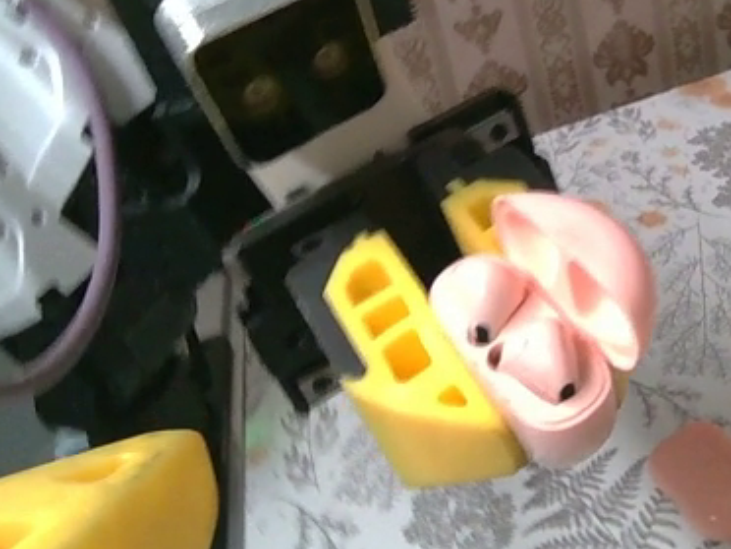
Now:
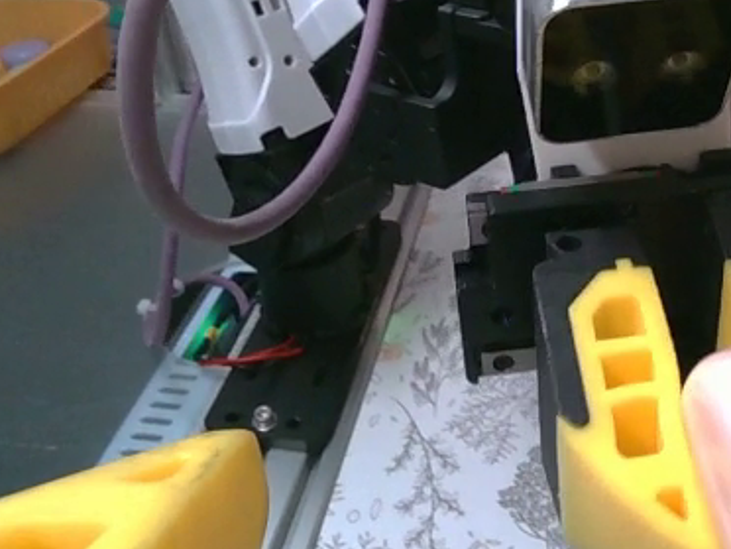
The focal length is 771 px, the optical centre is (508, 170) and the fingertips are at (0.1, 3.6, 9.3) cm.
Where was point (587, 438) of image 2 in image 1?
[369, 383]
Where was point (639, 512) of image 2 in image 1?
[427, 417]
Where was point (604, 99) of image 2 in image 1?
[284, 113]
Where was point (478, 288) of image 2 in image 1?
[263, 324]
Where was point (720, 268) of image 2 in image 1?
[440, 210]
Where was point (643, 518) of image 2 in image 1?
[431, 420]
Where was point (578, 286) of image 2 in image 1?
[327, 272]
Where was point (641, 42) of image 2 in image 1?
[285, 53]
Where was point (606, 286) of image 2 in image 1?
[349, 261]
